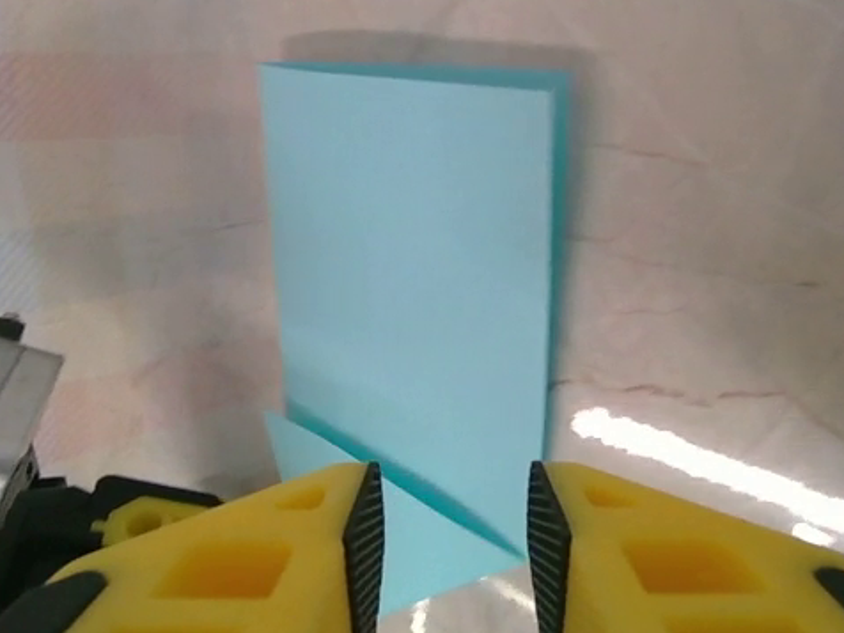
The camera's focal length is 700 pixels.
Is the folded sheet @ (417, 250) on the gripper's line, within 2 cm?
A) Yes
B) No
A
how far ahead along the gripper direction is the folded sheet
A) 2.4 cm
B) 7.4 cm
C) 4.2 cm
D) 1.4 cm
B
